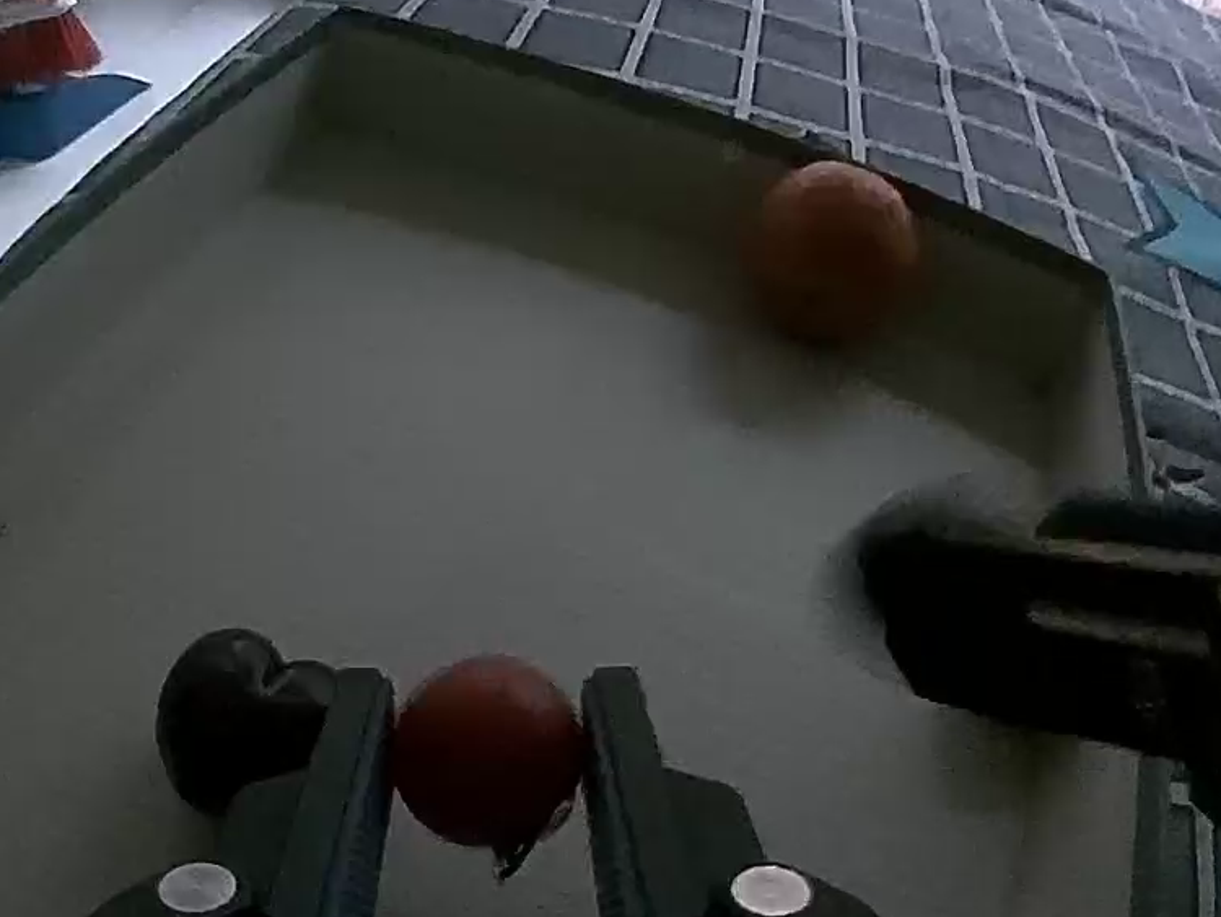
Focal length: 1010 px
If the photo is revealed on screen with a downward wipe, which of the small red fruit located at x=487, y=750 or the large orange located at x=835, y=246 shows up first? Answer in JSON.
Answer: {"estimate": "the large orange"}
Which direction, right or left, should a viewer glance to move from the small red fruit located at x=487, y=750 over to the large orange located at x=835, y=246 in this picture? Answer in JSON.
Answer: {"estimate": "right"}
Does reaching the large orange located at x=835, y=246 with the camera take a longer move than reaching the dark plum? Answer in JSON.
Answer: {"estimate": "yes"}
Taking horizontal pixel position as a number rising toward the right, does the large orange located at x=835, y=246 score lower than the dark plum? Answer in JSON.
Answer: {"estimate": "no"}
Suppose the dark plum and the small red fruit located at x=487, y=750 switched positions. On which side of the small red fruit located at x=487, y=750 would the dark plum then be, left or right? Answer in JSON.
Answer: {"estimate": "right"}
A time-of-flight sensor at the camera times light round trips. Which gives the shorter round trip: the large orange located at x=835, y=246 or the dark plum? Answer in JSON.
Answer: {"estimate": "the dark plum"}
